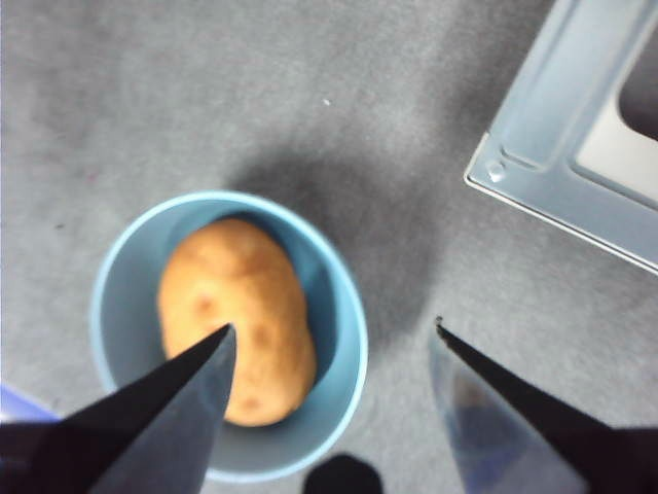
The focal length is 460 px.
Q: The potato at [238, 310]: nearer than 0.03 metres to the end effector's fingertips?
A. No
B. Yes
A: A
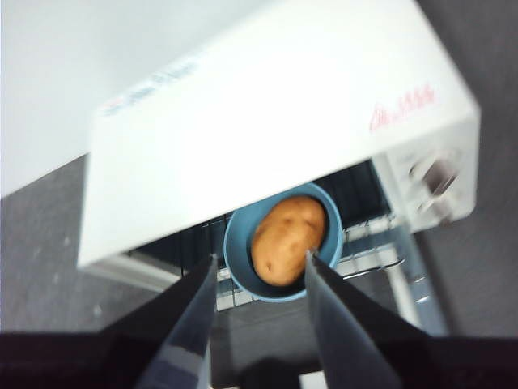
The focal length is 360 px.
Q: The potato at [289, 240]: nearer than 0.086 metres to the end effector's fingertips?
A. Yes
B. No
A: B
